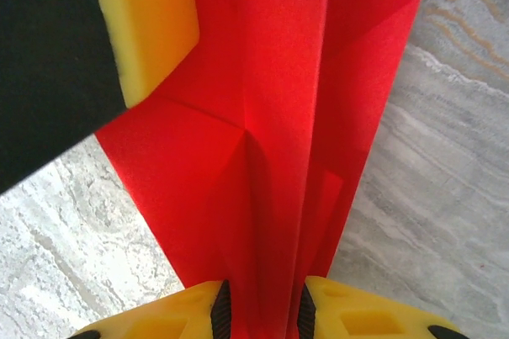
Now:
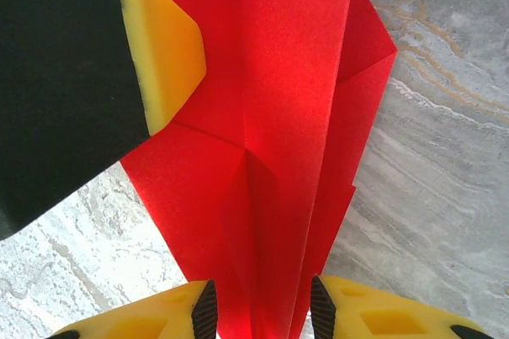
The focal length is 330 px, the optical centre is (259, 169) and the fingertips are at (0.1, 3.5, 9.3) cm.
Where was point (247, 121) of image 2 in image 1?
[248, 98]
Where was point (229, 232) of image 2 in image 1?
[226, 225]
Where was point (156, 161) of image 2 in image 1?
[141, 143]
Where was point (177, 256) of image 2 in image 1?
[167, 251]
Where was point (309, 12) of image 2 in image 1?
out of view
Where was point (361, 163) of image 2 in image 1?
[375, 147]
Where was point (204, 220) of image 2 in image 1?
[198, 212]
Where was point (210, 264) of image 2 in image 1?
[203, 259]
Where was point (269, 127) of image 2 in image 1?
[264, 104]
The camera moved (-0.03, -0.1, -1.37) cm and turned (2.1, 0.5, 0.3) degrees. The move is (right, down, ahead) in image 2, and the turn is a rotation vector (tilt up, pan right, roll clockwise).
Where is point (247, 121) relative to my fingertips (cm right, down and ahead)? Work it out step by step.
Match in image 1: (248, 98)
Lens distortion: small
Without the rotation = (248, 98) rotated by (-2.1, -0.5, -0.3) degrees = (245, 111)
Shift in y = 111 − 121 = -10 px
Pixels from centre = 111 − 169 = -58 px
Depth = (focal length × move down − pixels from centre × move ahead) / shift = (330 × (-0.1) − (-58) × (-1.37)) / (-10) = (-33 − 79.46) / (-10) = -112.46 / (-10) = 11.2 cm
Right of the camera = (x − centre x) × depth / focal length = (247 − 259) × 11.2 / 330 = -0.4 cm
Down from the camera = (y − centre y) × depth / focal length = (121 − 169) × 11.2 / 330 = -1.6 cm
Offset = (right, down, depth) − fingertips = (-0.4, -1.6, 11.2) − (0.1, 3.5, 9.3) = (-0.5, -5.1, 1.9) cm
If I closed now, would that point be between the fingertips? no
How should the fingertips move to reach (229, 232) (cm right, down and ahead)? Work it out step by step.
Match in image 1: (226, 225)
Lens distortion: small
Without the rotation = (226, 225) rotated by (-2.1, -0.5, -0.3) degrees = (223, 238)
Shift in x = 223 − 229 = -6 px, too small to triangulate
Depth by eye ≈ 10.9 cm
Right of the camera = (x − centre x) × depth / focal length = (229 − 259) × 10.9 / 330 = -1.0 cm
Down from the camera = (y − centre y) × depth / focal length = (232 − 169) × 10.9 / 330 = 2.1 cm
Offset = (right, down, depth) − fingertips = (-1.0, 2.1, 10.9) − (0.1, 3.5, 9.3) = (-1.1, -1.4, 1.6) cm
If I closed now, would that point be between the fingertips? no
